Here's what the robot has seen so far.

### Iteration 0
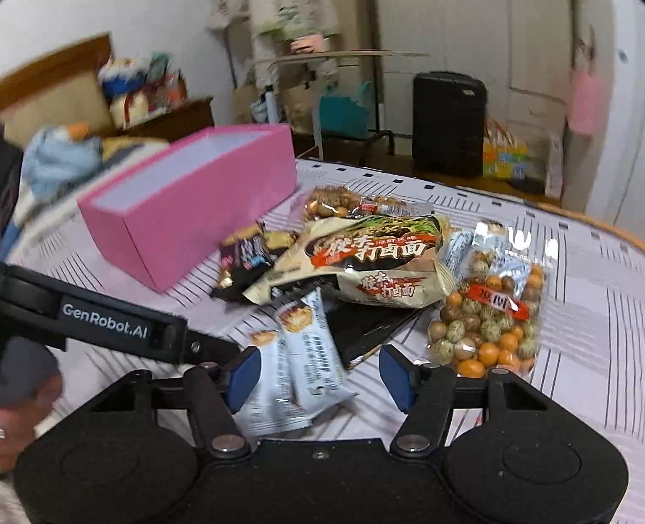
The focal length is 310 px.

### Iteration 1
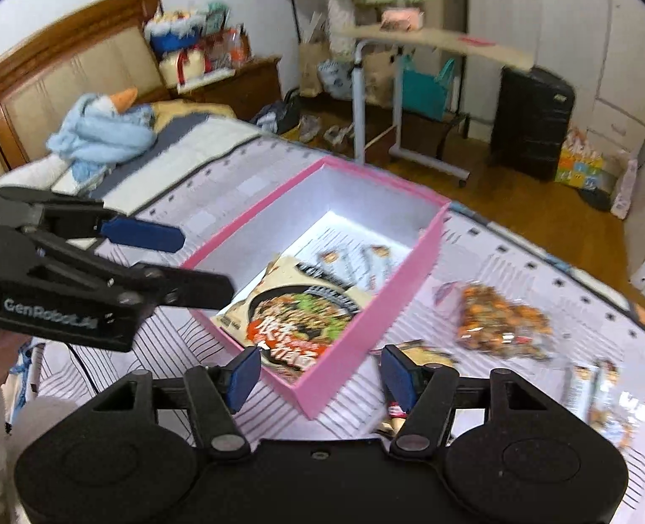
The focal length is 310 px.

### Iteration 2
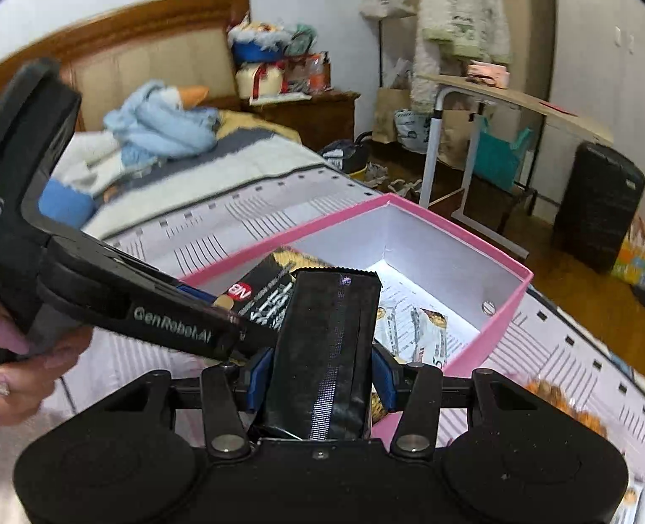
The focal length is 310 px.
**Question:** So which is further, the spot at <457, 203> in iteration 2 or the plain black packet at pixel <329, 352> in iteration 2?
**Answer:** The spot at <457, 203> in iteration 2

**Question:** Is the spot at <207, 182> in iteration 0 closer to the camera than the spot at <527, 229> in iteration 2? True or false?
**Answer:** True

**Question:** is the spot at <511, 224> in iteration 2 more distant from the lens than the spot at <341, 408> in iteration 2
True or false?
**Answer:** True

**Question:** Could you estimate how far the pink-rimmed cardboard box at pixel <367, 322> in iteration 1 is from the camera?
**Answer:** 28.8 centimeters

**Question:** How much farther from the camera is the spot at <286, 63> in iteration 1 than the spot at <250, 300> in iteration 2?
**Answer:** 138.5 centimeters

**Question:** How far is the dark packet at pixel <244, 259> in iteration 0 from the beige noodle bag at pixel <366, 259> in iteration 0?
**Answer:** 12.5 centimeters

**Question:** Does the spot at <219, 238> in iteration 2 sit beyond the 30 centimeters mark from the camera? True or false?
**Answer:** True

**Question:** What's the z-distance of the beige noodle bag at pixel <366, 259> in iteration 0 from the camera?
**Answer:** 23.0 centimeters

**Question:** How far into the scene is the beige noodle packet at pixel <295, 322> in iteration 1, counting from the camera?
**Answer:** 33.7 centimeters

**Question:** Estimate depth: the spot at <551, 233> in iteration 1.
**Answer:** 102.6 centimeters

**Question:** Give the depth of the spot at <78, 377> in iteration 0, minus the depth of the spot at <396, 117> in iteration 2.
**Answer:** -122.5 centimeters

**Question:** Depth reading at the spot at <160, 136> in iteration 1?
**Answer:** 85.0 centimeters

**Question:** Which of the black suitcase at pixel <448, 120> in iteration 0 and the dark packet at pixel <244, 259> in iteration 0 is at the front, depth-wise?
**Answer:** The dark packet

